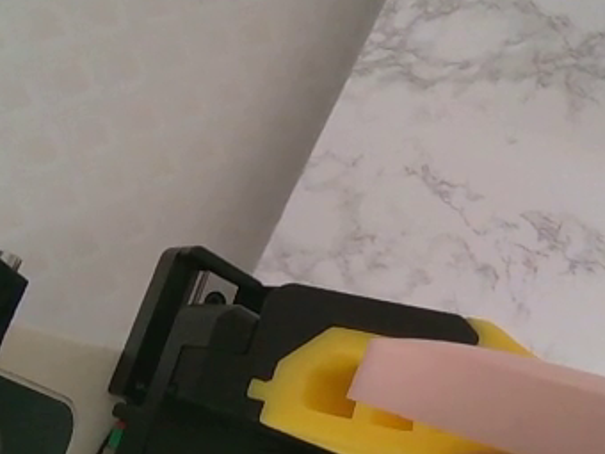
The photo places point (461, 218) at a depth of 56.2 centimetres.
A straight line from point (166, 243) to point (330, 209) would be 18.0 centimetres long.
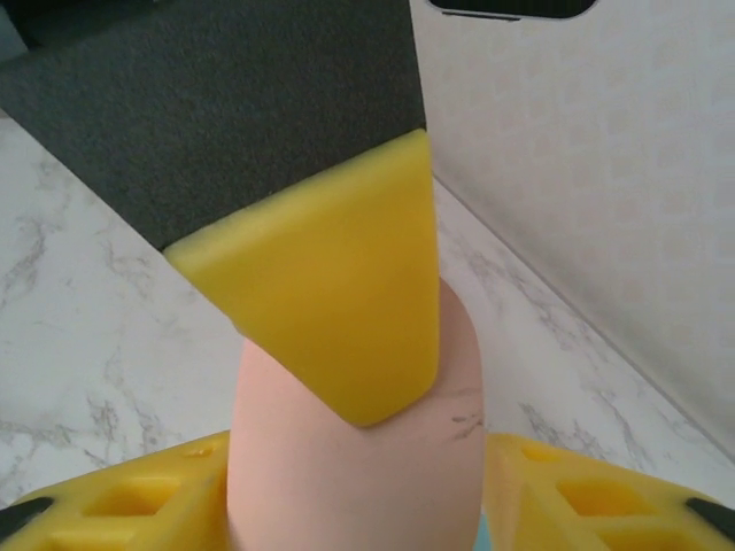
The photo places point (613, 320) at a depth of 54.4 centimetres.
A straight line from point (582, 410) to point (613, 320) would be 15.6 centimetres long.
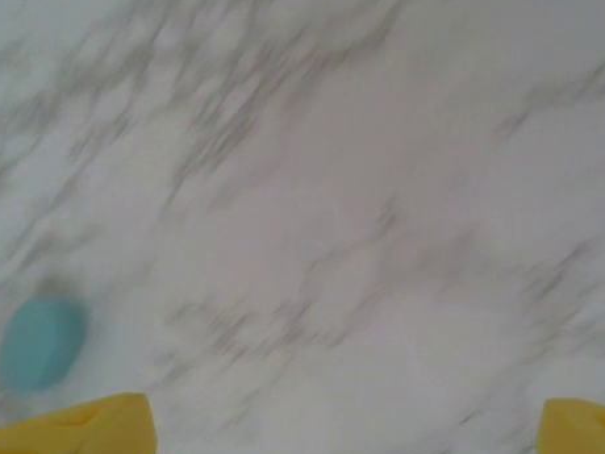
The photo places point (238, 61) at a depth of 31.2 centimetres.
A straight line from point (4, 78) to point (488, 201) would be 36.2 centimetres long.
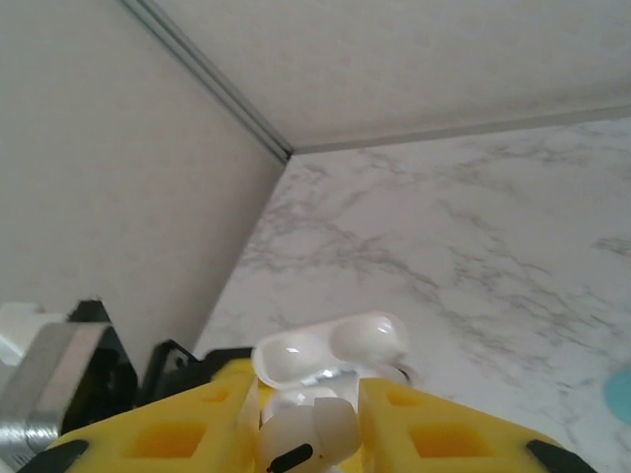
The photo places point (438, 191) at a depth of 60.7 centimetres.
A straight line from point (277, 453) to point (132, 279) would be 69.3 centimetres long.
